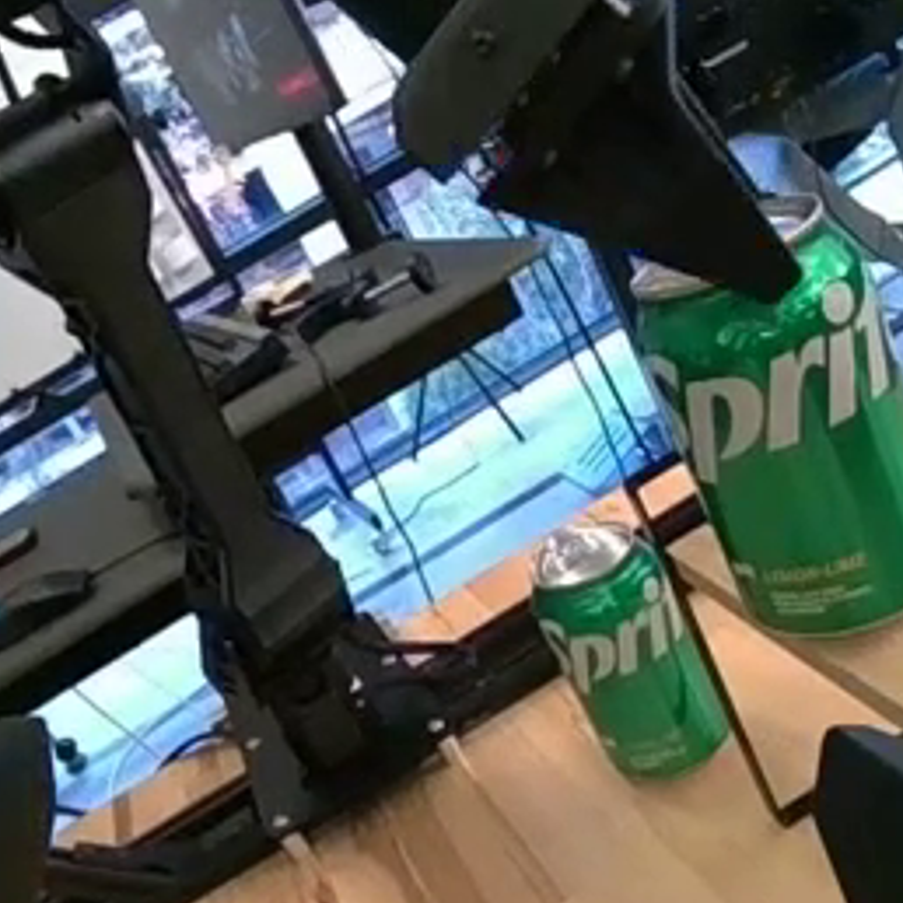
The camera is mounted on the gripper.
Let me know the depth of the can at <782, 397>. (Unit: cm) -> 30.7 centimeters
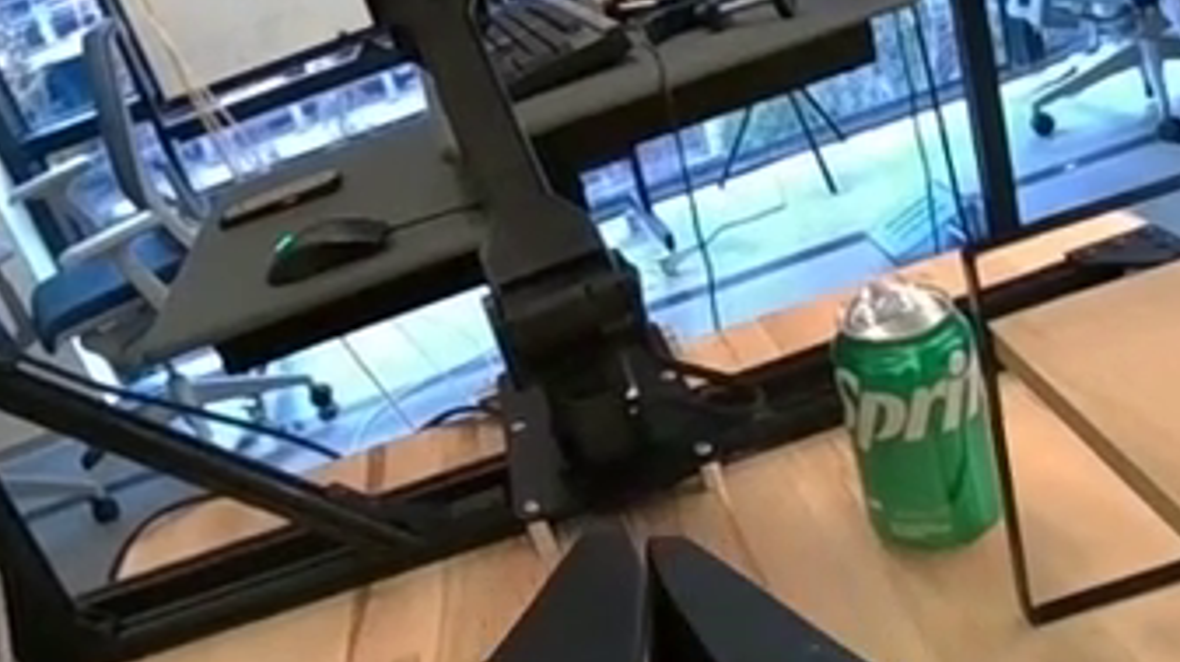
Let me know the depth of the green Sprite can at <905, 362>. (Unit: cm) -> 50.4 centimeters
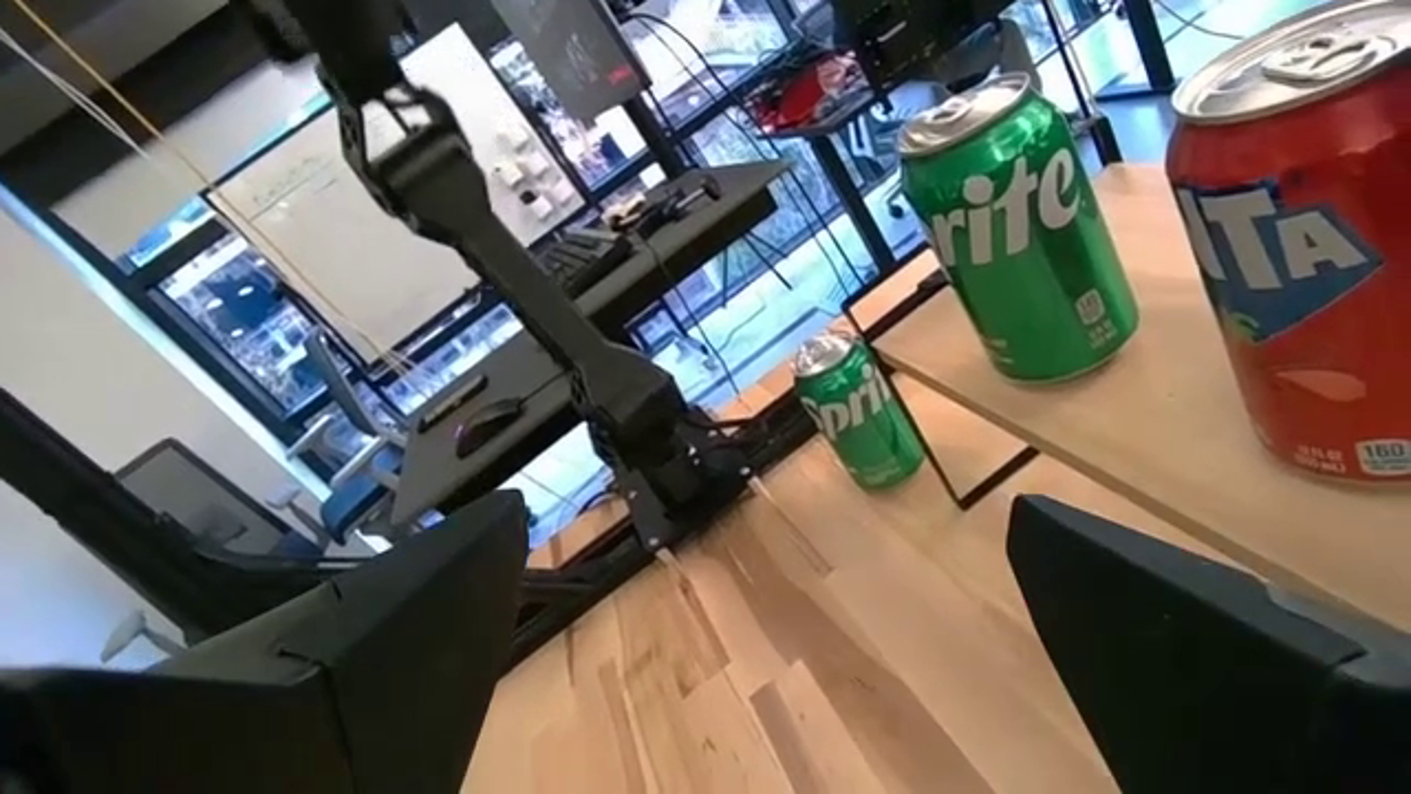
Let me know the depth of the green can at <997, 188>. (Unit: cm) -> 27.2 centimeters
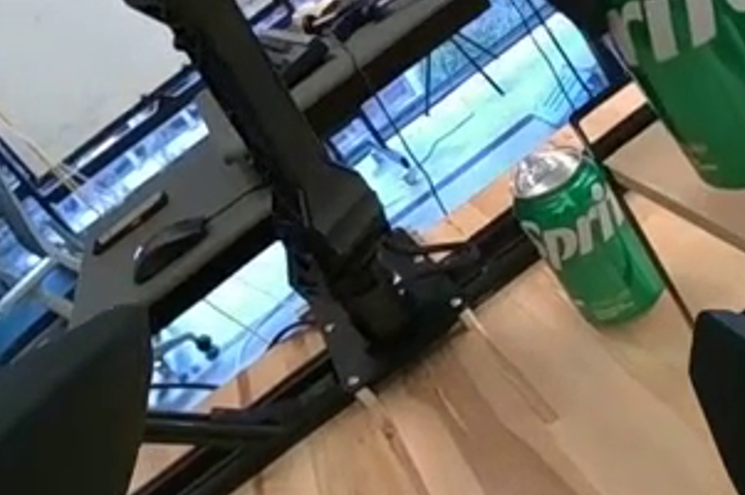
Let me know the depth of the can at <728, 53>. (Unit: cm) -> 28.6 centimeters
